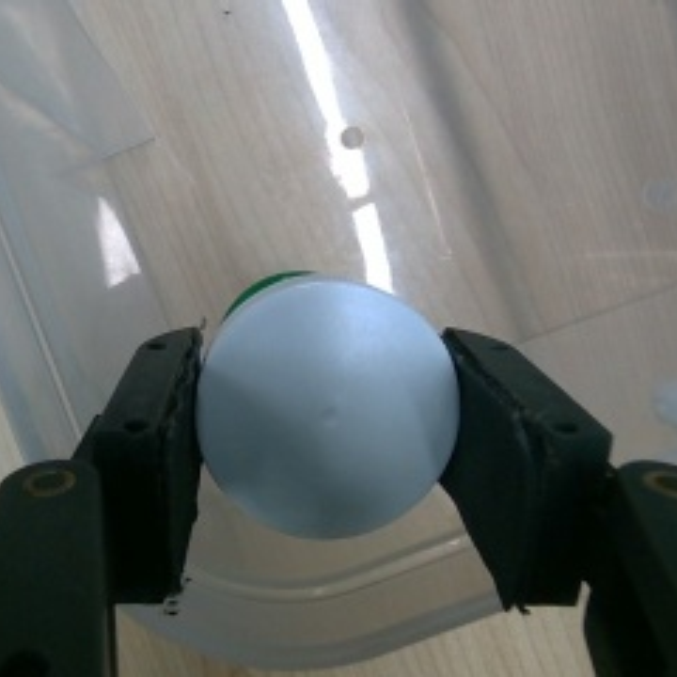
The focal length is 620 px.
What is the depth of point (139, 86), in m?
0.17
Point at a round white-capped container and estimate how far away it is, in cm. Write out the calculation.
Location: (320, 424)
Edge pixels: (205, 368), (451, 450)
Apparent size = sqrt((451 - 205)**2 + (450 - 368)**2) = 259 px
Actual size ~ 3.7 cm
Distance from the camera = focal length * actual size / apparent size = 620 * 3.7 / 259 = 8.9 cm
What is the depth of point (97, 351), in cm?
17.7
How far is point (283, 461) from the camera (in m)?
0.08
